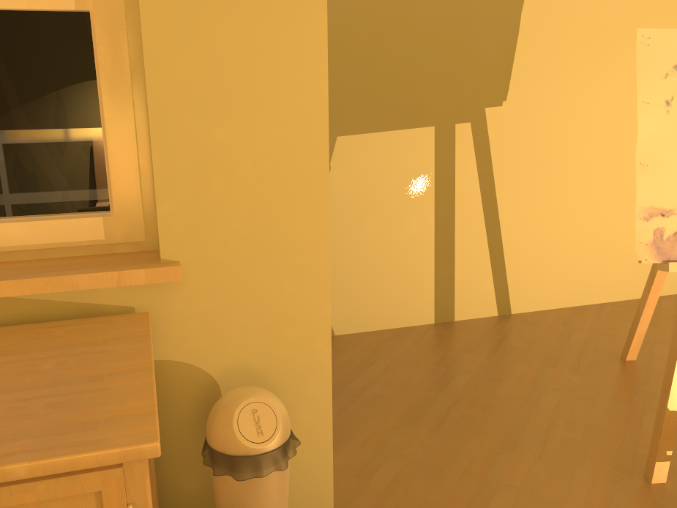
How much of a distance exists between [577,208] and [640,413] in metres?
1.44

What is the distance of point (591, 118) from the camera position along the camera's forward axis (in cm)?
359

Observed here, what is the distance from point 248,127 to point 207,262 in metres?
0.37

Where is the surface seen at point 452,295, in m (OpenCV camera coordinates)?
(0.63, 0.23, 3.60)

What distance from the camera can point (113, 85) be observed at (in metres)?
1.67

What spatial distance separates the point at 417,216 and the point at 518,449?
143 cm

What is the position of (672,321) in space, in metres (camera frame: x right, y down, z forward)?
(1.85, 0.38, 3.61)

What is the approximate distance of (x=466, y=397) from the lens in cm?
274

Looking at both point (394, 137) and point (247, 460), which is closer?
point (247, 460)

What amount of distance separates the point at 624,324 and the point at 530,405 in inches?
47.5

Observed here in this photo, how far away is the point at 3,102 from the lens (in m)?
1.63

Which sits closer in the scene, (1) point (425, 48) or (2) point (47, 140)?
(2) point (47, 140)

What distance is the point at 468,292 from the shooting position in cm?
363

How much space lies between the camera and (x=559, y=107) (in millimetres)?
3520

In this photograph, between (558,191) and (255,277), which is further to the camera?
(558,191)

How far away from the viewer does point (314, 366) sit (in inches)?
74.5

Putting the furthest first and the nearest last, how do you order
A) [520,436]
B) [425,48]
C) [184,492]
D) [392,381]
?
[425,48]
[392,381]
[520,436]
[184,492]

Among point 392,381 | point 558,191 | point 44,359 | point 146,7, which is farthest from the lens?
point 558,191

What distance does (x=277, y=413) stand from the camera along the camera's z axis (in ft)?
5.32

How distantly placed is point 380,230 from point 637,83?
159 cm

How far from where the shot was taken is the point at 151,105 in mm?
1593

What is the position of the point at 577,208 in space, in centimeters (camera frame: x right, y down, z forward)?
(136, -26, 371)

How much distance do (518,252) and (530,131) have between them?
671mm
